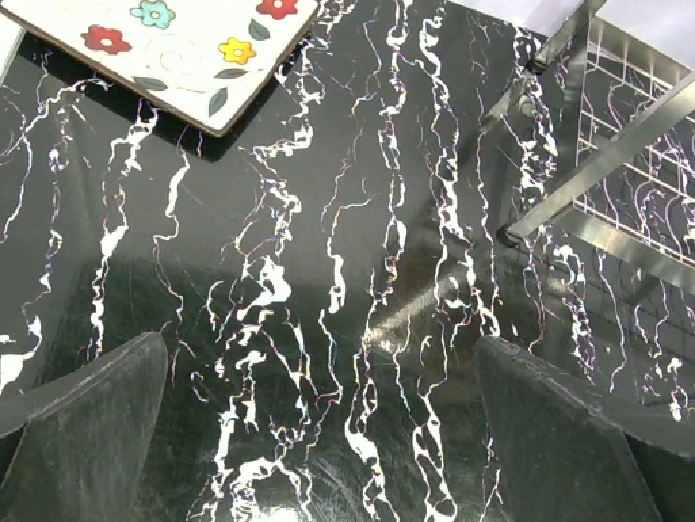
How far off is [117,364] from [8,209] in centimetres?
33.2

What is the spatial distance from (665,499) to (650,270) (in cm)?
48.7

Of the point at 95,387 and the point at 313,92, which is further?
the point at 313,92

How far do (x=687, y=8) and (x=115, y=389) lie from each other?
77.1 centimetres

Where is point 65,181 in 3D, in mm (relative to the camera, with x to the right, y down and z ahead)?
(-215, -61, 395)

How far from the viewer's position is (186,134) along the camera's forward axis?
0.447 meters

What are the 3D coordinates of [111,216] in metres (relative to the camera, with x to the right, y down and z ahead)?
(-0.179, -0.034, 0.396)

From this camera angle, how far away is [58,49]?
1.442 feet

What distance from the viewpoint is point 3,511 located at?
0.069 meters

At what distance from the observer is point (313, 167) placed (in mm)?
478

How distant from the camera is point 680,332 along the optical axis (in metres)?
0.545

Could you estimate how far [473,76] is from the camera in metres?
0.604

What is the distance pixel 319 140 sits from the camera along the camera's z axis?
49.3cm

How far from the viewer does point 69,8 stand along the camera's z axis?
1.448 ft

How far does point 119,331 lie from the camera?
1.192ft

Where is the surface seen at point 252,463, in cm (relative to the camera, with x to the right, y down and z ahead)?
(-6.5, 13.9, 35.7)

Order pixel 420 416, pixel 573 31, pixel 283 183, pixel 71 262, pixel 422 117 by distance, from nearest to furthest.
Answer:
pixel 71 262 → pixel 420 416 → pixel 283 183 → pixel 422 117 → pixel 573 31

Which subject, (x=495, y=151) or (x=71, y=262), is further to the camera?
(x=495, y=151)

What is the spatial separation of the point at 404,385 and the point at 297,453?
0.102 metres

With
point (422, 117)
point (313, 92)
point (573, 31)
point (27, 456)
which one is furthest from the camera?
point (573, 31)

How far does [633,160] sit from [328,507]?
1.746ft

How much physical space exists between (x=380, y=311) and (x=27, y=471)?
37.1cm

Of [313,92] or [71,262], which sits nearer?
[71,262]
